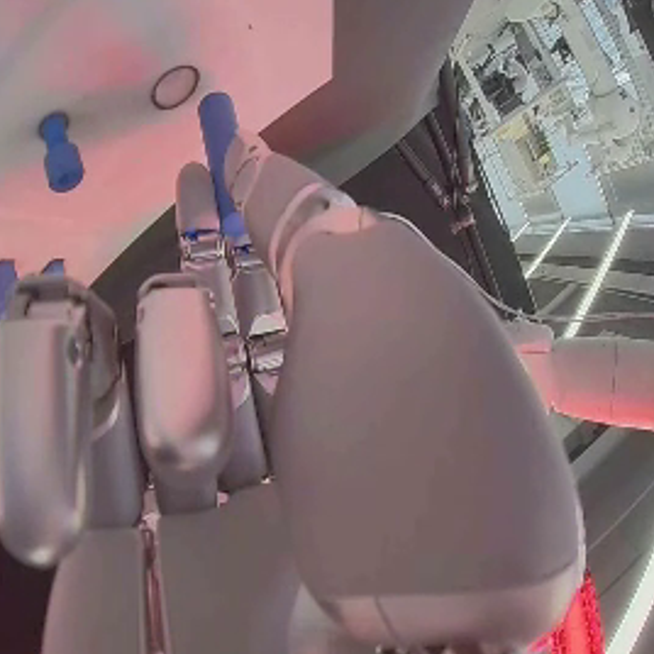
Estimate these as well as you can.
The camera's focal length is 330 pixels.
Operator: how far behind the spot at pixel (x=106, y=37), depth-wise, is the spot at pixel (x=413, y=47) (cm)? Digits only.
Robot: 17.0
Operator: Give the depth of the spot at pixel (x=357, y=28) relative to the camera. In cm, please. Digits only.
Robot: 16.7
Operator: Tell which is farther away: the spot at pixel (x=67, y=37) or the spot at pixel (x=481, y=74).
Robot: spot at pixel (x=481, y=74)
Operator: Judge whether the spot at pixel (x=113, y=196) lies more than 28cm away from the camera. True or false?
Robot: false
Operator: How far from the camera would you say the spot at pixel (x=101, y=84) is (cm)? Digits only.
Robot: 8.6
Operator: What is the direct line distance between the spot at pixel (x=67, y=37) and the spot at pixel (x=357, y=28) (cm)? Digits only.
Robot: 16.4
